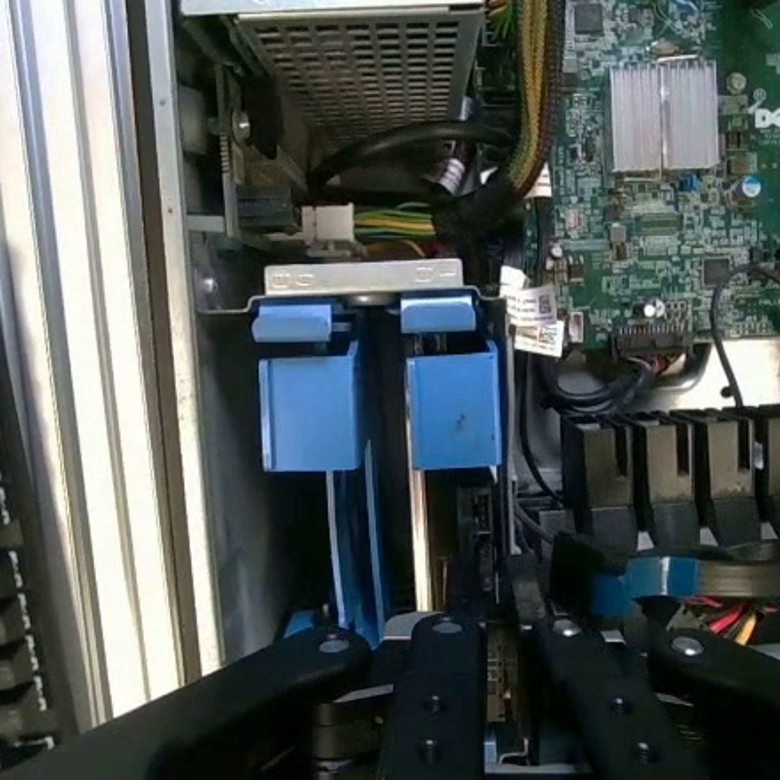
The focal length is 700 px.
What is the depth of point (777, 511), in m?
0.229
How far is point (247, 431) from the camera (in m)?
0.177
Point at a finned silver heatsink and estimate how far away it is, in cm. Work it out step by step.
Location: (662, 105)
Edges: (607, 119), (716, 114)
Apparent size = √((716 - 607)² + (119 - 114)²) = 109 px
Actual size ≈ 4.5 cm
Depth = focal length × actual size / apparent size = 700 × 4.5 / 109 = 28.9 cm
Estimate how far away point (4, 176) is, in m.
0.308
